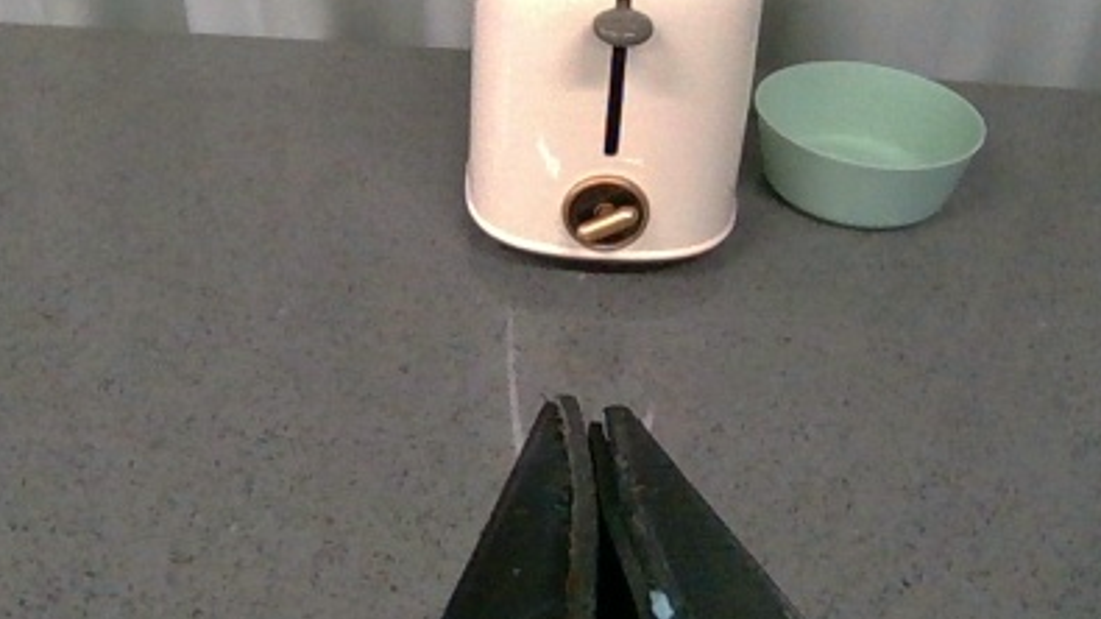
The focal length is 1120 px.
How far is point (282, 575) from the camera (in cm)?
38.8
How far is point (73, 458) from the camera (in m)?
0.434
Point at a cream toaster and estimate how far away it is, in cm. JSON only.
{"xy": [611, 18], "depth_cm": 44.9}
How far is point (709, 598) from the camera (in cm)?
7.3
